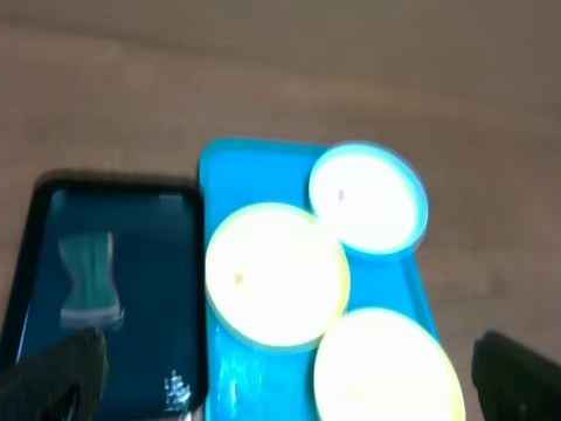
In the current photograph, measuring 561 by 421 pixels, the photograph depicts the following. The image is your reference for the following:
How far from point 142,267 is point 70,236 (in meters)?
0.087

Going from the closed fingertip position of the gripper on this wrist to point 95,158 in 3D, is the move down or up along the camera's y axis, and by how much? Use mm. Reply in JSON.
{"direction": "up", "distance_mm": 102}

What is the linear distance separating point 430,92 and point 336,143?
0.988 ft

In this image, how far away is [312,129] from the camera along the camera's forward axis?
64.2 centimetres

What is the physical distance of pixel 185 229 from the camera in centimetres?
48.4

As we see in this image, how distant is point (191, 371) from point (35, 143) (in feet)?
1.142

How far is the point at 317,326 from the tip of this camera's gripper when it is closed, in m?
0.389

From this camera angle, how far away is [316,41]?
26.20 inches

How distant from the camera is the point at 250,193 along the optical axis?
54.1cm

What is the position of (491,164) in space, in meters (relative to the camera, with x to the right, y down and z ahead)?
(0.416, -0.091, 0.733)

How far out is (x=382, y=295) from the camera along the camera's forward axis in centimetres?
51.9

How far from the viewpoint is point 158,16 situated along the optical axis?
59.9 cm

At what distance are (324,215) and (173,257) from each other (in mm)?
212

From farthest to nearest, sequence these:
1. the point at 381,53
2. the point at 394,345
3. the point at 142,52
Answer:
the point at 381,53 > the point at 142,52 > the point at 394,345

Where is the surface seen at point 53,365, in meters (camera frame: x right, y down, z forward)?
(-0.044, 0.030, 0.074)

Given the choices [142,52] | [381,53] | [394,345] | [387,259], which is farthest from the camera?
[381,53]

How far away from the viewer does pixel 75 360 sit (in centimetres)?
8.1

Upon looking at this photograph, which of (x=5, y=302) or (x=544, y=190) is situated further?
(x=544, y=190)

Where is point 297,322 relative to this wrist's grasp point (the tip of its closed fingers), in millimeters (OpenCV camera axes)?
(19, 103, 369)

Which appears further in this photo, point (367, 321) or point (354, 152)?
point (354, 152)

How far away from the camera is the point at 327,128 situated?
65.4cm

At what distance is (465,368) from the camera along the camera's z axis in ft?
1.635

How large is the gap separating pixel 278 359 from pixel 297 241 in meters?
0.154

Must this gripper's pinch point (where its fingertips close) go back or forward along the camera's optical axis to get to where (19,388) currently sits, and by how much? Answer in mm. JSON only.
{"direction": "back", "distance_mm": 30}

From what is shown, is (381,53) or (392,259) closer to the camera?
(392,259)

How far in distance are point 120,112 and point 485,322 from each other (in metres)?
0.612

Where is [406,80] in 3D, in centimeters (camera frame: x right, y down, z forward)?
(25.6, -26.5, 76.3)
